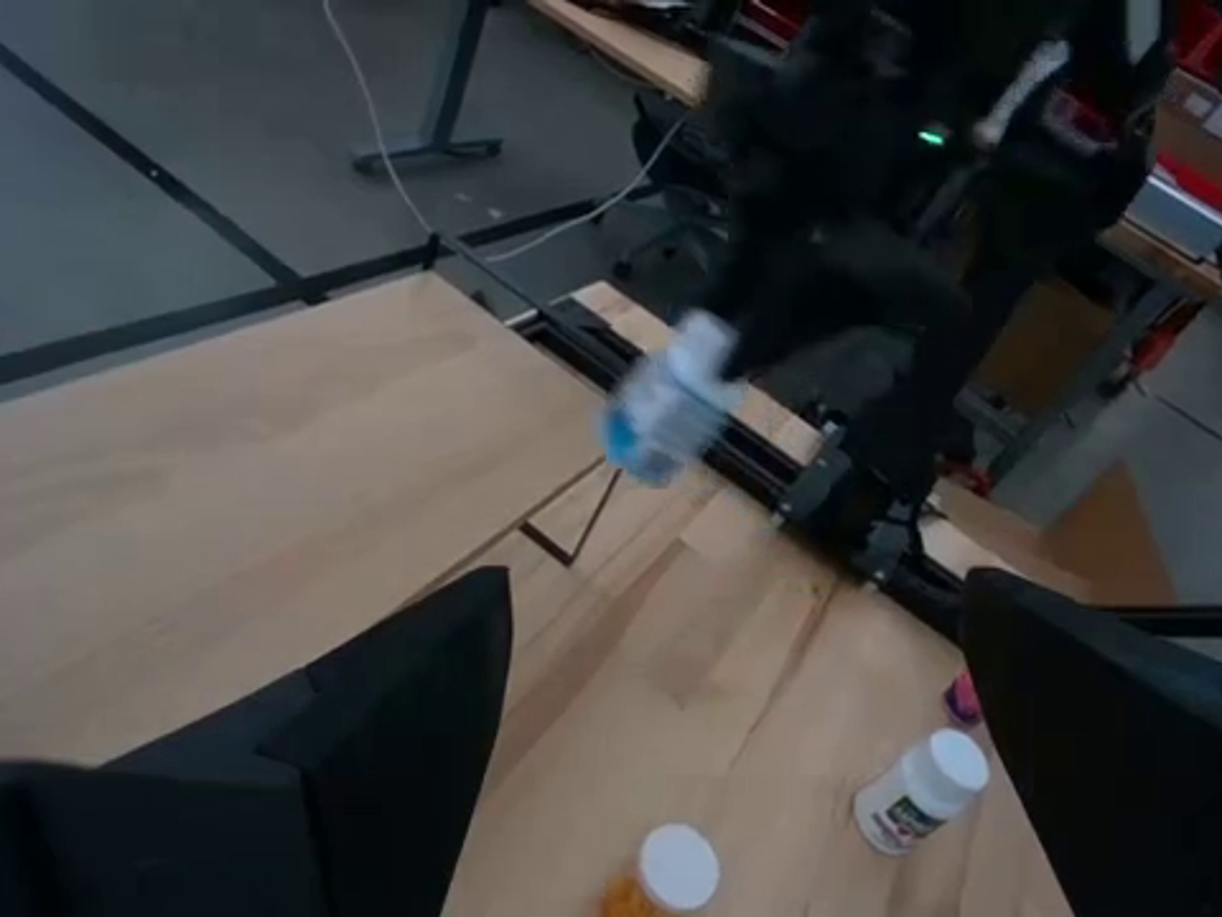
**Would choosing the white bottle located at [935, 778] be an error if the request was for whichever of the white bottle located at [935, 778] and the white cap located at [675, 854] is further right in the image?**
no

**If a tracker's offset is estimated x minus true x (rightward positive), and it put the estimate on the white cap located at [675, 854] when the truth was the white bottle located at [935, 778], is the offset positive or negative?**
negative

